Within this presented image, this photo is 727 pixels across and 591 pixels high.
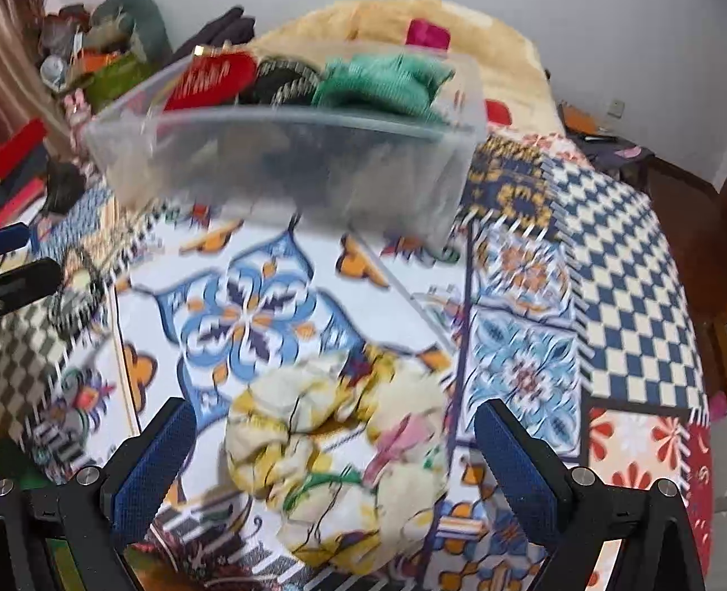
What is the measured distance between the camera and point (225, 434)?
0.119 m

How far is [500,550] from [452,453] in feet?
0.158

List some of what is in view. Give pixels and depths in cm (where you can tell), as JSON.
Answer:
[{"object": "clear plastic bin", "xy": [287, 172]}, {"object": "red pouch", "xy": [208, 79], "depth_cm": 16.7}, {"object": "crumpled yellow-and-white floral cloth", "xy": [337, 459], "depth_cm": 11.9}]

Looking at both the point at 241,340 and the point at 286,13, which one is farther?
the point at 286,13

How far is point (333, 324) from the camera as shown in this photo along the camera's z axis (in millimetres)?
163

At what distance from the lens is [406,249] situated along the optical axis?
192 millimetres

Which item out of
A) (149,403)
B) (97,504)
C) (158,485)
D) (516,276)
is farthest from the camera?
(516,276)

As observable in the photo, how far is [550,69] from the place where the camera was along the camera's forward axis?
1.119m

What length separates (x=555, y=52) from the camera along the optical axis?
1.048 metres

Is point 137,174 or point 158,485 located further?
point 137,174

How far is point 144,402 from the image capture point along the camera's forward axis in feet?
0.447

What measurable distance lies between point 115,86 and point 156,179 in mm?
1584

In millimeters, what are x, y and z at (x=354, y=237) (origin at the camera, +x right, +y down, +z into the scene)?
(-5, -33, 197)

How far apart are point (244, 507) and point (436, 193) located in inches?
6.49

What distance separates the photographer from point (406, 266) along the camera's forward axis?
0.185 metres

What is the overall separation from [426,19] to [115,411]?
788 mm

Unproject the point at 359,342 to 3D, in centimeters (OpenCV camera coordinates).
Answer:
(-0.2, 2.1, 15.7)

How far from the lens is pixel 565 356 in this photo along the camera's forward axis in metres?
0.156
